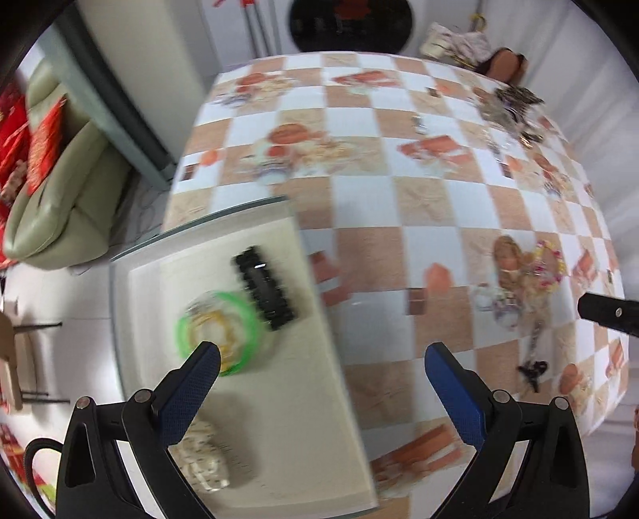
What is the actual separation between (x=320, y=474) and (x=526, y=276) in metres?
0.302

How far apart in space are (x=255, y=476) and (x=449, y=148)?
0.431 metres

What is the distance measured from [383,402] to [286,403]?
3.30 inches

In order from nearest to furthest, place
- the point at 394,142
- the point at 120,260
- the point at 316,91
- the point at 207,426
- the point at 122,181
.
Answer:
the point at 207,426 < the point at 120,260 < the point at 394,142 < the point at 316,91 < the point at 122,181

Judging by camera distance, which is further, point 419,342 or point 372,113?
point 372,113

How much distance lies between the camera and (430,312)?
21.0 cm

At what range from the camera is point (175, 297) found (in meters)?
0.214

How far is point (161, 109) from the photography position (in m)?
0.599

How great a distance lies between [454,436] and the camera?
175 mm

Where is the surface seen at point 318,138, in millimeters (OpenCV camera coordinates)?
(-4, -162, 265)

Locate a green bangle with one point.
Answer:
(218, 331)

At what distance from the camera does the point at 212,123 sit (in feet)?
0.924

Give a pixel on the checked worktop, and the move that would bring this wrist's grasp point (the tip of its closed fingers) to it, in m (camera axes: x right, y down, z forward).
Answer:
(360, 200), offset (0.038, -0.109, 0.111)

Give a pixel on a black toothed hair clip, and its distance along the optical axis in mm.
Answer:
(266, 288), 208 mm

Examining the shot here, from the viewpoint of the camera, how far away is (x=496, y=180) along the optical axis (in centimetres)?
24.8

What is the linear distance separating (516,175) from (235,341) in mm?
406

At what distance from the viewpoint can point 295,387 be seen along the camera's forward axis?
191mm

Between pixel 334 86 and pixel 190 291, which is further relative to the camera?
pixel 334 86

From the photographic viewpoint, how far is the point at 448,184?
0.245m

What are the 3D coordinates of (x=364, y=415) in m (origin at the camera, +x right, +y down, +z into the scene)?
(0.037, 0.124, 0.187)

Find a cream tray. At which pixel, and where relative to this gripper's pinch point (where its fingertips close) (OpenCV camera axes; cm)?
[316,399], offset (-0.5, 7.2, 5.7)
